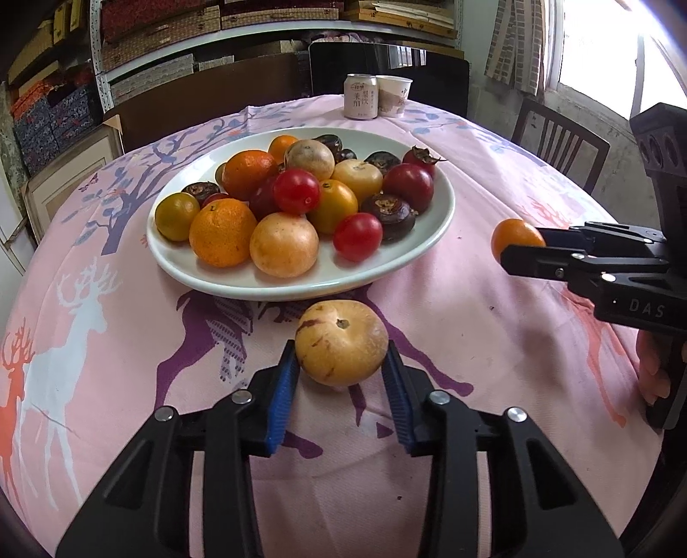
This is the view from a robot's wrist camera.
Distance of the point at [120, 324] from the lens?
145 millimetres.

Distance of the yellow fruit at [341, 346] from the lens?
102 millimetres.

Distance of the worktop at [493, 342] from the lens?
140 millimetres.

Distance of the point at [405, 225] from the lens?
177 millimetres.

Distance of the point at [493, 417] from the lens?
70 millimetres.

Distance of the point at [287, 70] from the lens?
873 millimetres.

